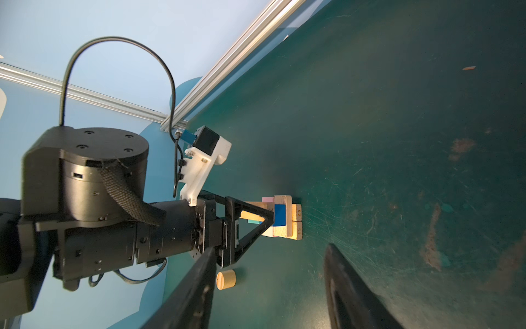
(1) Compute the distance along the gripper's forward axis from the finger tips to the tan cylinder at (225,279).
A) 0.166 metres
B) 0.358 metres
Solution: A
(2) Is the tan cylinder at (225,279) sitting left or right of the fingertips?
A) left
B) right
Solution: A
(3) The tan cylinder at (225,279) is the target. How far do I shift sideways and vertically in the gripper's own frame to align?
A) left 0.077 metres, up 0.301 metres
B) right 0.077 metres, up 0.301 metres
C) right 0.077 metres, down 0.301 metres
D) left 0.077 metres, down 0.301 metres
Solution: D
